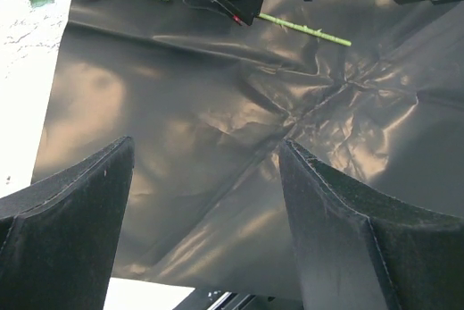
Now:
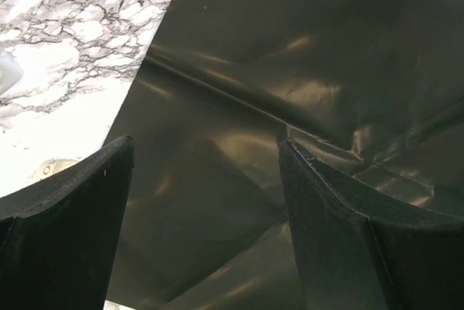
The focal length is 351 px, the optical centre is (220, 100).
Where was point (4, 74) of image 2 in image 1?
out of view
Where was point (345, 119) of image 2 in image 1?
[305, 41]
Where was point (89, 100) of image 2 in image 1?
[20, 77]
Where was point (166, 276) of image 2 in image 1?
[144, 241]
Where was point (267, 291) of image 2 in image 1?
[254, 236]
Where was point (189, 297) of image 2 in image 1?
[173, 256]
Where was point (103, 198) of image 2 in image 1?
on the gripper
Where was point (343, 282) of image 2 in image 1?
on the gripper
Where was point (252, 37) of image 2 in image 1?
out of view
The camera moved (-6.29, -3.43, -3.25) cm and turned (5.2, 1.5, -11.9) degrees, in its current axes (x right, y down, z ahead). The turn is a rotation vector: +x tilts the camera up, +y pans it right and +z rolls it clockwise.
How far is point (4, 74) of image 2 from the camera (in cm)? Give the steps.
In image 1: out of view, so can't triangulate
Depth: about 32.8 cm
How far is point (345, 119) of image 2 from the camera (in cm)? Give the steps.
In image 1: (305, 41)
Lens distortion: small
With the camera's turn undone = (305, 41) rotated by (-5.2, -1.5, 11.9) degrees = (302, 91)
Disparity in x = 302 - 345 = -43 px
Pixels from centre = 302 - 220 = 82 px
Depth = (focal length * move right - pixels from centre * move ahead) / disparity = (351 * (-6.29) - 82 * (-3.25)) / (-43) = (-2207.79 - (-266.5)) / (-43) = -1941.29 / (-43) = 45.1 cm
